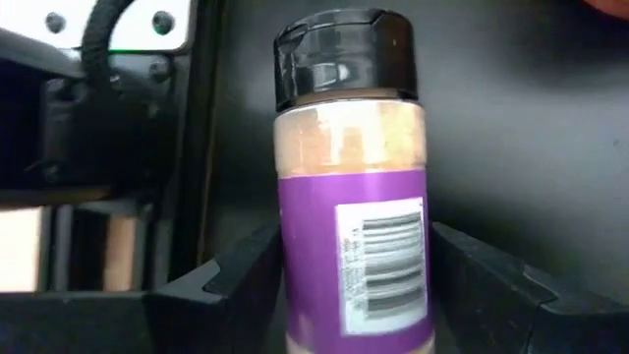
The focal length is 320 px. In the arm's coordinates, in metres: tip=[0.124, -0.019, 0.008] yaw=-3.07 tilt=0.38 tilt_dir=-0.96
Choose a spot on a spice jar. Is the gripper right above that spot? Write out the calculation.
Spice jar: pixel (352, 168)
Where the gripper would land: (346, 236)
Gap right in the image ≈ 0.004 m
Gap up in the image ≈ 0.023 m
Image right, in the arm's axes = (cos(yaw), sin(yaw)) = (cos(-3.07), sin(-3.07)) = (-0.997, -0.072)
Image up, in the arm's axes = (-sin(yaw), cos(yaw)) = (0.072, -0.997)
Move = gap right × image right + gap up × image up = 0.004 × (-0.997, -0.072) + 0.023 × (0.072, -0.997) = (-0.002, -0.023) m
Target = tip + move = (0.124, -0.019) + (-0.002, -0.023) = (0.122, -0.042) m
Distance to move = √((-0.002)² + (-0.023)²) = 0.023 m
Lined up (within 0.02 m)? 0.023 ≥ 0.02, so no
